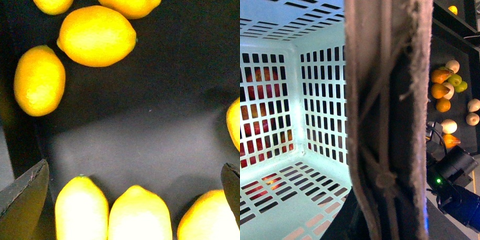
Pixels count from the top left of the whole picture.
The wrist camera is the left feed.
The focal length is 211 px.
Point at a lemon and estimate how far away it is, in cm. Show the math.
Pixel: (139, 216)
Opposite edges: (109, 215), (169, 215)
Span in pixels = 169 - 109 = 60 px
True span ≈ 5.7 cm
Depth = focal length * true span / span in pixels = 211 * 5.7 / 60 = 20.0 cm
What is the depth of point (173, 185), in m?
0.243
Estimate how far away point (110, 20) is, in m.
0.224
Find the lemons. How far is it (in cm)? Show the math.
Pixel: (96, 36)
Opposite edges: (61, 25), (133, 48)
Span in pixels = sqrt((133 - 61)^2 + (48 - 25)^2) = 76 px
True span ≈ 8.5 cm
Depth = focal length * true span / span in pixels = 211 * 8.5 / 76 = 23.6 cm
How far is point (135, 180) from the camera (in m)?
0.247
